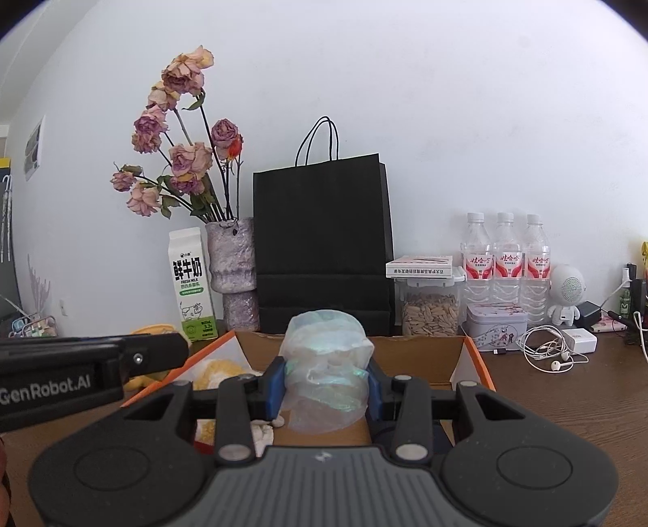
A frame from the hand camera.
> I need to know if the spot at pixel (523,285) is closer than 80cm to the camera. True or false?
true
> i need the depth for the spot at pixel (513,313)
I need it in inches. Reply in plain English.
The distance between the lens and the spot at pixel (513,313) is 17.1in.
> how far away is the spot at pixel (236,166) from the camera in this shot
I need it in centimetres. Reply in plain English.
The depth of the spot at pixel (236,166) is 66.0cm.
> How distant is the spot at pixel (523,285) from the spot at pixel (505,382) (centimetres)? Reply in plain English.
The Euclidean distance from the spot at pixel (505,382) to the spot at pixel (523,285) measures 23.4cm.
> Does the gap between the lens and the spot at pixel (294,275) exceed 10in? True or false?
true
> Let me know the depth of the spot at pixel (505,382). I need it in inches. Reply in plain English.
Measured from the camera, the spot at pixel (505,382) is 13.7in away.
